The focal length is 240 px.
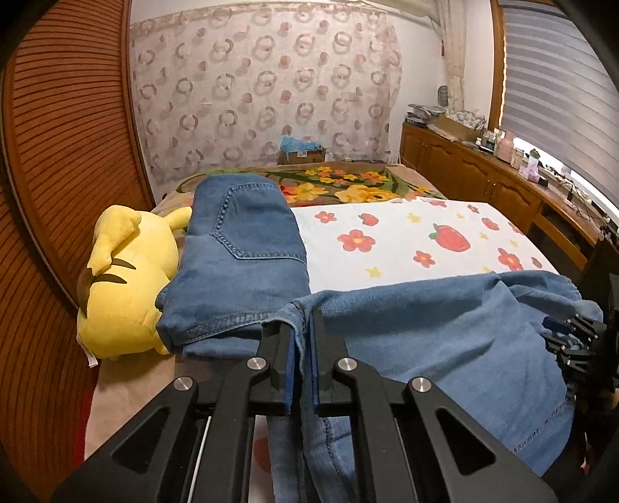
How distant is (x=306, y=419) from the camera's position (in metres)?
0.114

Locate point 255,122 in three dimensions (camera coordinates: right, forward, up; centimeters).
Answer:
(-38.2, 161.3, 106.7)

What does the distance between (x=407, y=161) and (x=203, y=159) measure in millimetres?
1805

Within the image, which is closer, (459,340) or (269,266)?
(459,340)

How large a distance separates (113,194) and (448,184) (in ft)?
6.620

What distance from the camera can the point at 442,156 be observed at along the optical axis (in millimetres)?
1496

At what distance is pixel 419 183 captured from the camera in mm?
1199

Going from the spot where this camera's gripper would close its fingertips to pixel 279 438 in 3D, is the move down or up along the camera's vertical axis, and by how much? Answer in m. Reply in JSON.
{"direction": "down", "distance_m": 0.066}

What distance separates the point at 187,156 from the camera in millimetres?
1630

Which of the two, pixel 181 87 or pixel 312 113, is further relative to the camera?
pixel 312 113

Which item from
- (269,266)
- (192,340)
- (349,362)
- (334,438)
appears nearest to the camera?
(349,362)

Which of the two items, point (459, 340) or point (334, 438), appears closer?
point (334, 438)

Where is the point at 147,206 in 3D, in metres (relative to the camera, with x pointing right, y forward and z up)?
(-0.729, 0.917, 0.247)

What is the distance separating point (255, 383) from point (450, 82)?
236.5 cm

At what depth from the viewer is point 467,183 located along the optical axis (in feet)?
4.347

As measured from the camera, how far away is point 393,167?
1373 mm

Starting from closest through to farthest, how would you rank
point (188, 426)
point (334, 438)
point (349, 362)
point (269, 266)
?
point (188, 426) < point (349, 362) < point (334, 438) < point (269, 266)

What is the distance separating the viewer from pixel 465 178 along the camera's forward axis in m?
1.325

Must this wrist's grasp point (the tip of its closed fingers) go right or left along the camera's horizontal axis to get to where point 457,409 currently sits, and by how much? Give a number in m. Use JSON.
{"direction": "right", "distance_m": 0.046}

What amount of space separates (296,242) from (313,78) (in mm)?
1837

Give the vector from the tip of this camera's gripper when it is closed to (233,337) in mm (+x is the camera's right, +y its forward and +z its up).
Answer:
(-55, 42, -26)

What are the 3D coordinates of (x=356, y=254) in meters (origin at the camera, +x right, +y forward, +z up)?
(0.069, 0.313, 0.007)

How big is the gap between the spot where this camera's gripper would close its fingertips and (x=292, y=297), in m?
0.080

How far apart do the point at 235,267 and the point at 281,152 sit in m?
1.781

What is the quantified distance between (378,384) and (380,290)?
3.91 inches

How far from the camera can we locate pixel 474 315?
0.599 ft

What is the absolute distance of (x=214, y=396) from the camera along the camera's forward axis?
0.062 m
